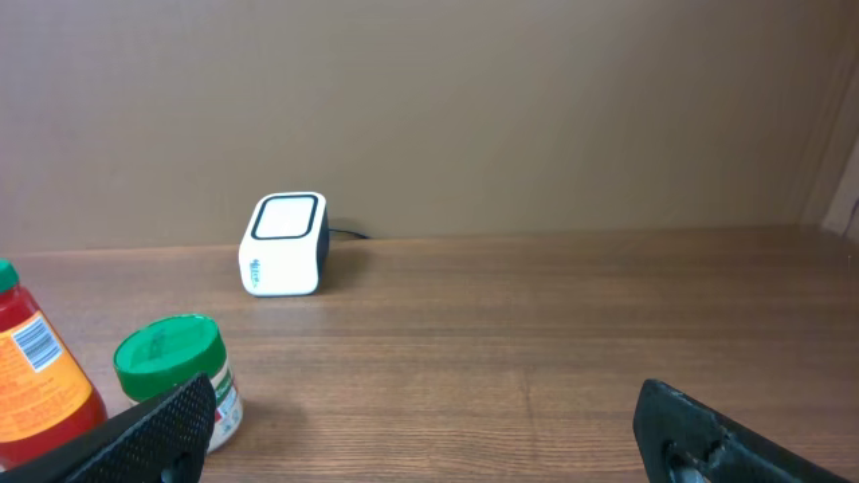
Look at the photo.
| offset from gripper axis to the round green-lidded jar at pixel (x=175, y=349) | Left 17cm, down 12cm. |
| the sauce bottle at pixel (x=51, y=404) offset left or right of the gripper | Left 24cm. |
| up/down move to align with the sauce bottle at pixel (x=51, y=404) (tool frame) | Down 14cm. |
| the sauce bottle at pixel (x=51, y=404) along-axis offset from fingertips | 13cm. |
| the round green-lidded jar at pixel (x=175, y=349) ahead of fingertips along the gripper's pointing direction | 16cm. |
